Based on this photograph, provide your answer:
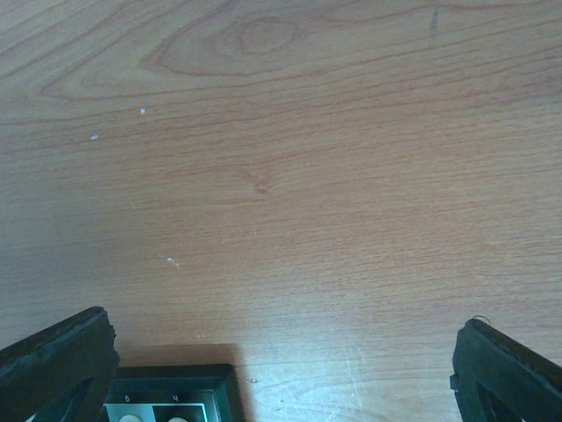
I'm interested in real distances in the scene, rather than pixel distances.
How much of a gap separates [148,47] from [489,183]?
18.4 centimetres

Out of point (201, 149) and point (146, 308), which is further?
point (146, 308)

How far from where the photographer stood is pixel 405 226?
17.1cm

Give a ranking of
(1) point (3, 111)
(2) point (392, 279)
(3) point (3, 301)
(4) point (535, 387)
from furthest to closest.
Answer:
(3) point (3, 301), (1) point (3, 111), (2) point (392, 279), (4) point (535, 387)

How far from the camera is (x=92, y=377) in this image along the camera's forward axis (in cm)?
8.4

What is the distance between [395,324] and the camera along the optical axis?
17.9 centimetres

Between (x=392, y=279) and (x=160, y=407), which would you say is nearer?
(x=392, y=279)

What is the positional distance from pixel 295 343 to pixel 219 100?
135mm

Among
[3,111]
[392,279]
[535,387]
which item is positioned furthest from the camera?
[3,111]

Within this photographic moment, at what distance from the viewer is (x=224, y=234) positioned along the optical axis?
194 mm

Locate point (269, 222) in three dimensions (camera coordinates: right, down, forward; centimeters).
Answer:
(-0.6, 0.6, 18.7)

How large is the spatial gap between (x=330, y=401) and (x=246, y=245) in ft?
0.316

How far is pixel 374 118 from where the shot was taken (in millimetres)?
167

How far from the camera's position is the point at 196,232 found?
0.651 feet

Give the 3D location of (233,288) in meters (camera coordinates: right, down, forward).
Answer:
(-0.026, 0.043, 0.198)

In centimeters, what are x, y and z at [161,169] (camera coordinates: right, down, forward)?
(-6.6, -2.3, 19.8)

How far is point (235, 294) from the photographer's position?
0.198 meters

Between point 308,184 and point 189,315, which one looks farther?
point 189,315

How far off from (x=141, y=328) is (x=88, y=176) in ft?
0.315

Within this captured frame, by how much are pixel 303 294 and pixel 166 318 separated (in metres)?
0.085

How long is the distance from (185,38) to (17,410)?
174 mm

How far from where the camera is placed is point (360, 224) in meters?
0.176

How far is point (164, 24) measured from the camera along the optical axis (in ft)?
0.609
